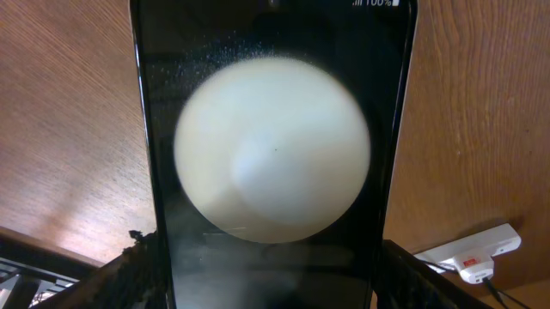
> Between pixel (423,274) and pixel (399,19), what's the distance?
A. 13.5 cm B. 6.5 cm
B.
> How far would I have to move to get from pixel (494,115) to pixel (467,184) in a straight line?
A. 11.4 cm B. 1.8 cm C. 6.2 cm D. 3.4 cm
A.
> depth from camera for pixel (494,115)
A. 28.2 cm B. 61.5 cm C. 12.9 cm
A.
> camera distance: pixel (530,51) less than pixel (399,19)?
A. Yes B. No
B.
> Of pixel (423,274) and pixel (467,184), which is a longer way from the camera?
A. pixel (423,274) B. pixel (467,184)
B.
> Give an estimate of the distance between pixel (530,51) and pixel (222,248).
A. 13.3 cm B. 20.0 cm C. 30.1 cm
C.
